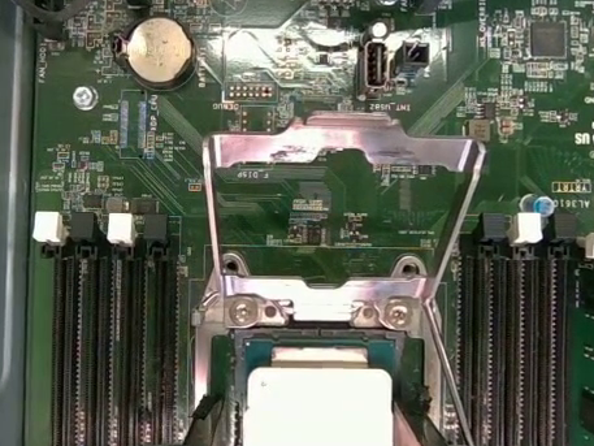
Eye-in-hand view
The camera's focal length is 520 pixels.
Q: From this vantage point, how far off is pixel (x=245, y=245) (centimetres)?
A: 16.2
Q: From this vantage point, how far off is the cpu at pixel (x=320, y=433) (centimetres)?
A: 15.3
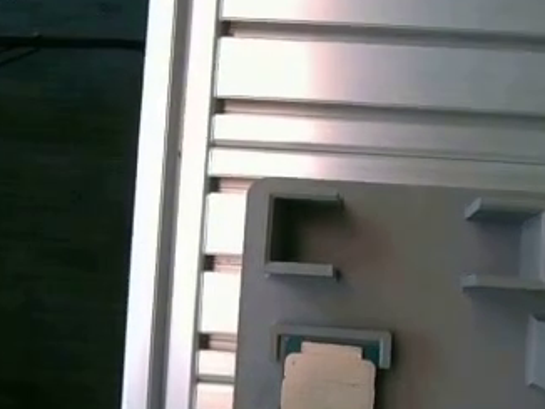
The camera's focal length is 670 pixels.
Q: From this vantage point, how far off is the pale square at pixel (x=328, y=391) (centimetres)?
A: 30.1
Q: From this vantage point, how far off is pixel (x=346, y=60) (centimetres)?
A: 34.0
